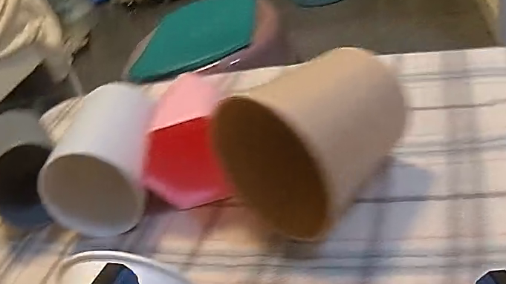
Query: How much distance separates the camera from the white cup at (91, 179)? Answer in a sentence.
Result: The white cup at (91, 179) sits 10.8 inches from the camera.
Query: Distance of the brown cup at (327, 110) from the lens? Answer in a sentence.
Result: In this image, the depth of the brown cup at (327, 110) is roughly 8.5 inches.
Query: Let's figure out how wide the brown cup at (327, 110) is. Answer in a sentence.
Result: Measured across, the brown cup at (327, 110) comes to 2.9 inches.
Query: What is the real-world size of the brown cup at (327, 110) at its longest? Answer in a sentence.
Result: The longest side of the brown cup at (327, 110) is approximately 4.5 inches.
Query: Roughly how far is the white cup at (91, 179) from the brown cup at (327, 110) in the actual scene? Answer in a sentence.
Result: From the white cup at (91, 179) to the brown cup at (327, 110) it is 6.5 inches.
